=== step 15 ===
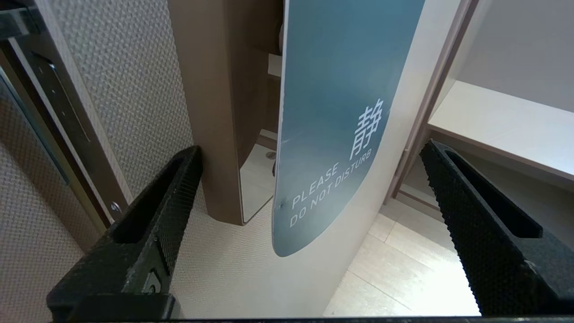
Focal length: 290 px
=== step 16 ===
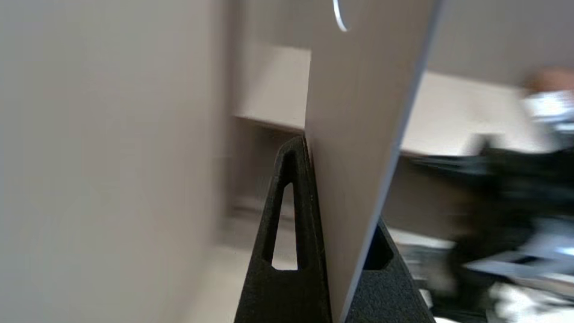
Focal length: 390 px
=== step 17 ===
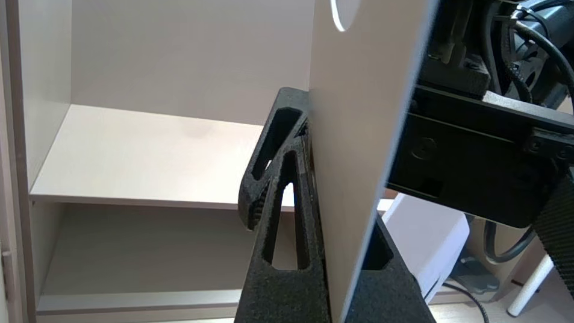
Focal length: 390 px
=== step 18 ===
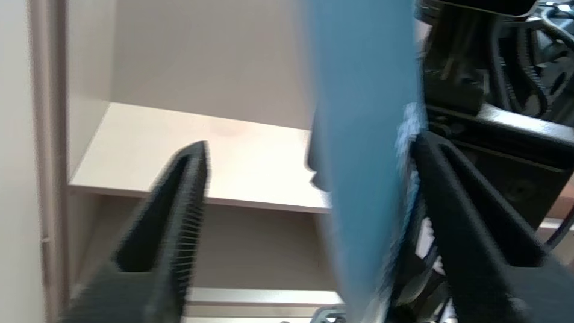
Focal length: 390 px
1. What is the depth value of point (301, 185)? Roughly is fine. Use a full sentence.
From the viewpoint of this photo, point (301, 185) is 1.1 m away.
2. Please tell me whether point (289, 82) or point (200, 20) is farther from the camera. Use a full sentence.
Checking point (289, 82) against point (200, 20), the farther from the camera turns out to be point (289, 82).
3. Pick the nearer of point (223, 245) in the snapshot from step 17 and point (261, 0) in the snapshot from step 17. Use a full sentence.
Weighing point (223, 245) in the snapshot from step 17 against point (261, 0) in the snapshot from step 17 for camera distance, the nearer is point (261, 0) in the snapshot from step 17.
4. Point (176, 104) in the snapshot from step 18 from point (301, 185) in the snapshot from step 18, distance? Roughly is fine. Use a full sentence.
The vector from point (176, 104) in the snapshot from step 18 to point (301, 185) in the snapshot from step 18 has a length of 0.5 m.
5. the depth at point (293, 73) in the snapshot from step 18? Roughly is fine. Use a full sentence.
The camera sees point (293, 73) in the snapshot from step 18 at a depth of 1.2 m.
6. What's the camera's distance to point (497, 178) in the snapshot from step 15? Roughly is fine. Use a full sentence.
Point (497, 178) in the snapshot from step 15 has a depth from the camera of 1.2 m.
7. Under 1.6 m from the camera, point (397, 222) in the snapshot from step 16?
Yes
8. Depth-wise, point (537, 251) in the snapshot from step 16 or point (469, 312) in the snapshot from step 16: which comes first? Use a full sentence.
Depth-wise, of point (537, 251) in the snapshot from step 16 and point (469, 312) in the snapshot from step 16, the nearer is point (537, 251) in the snapshot from step 16.
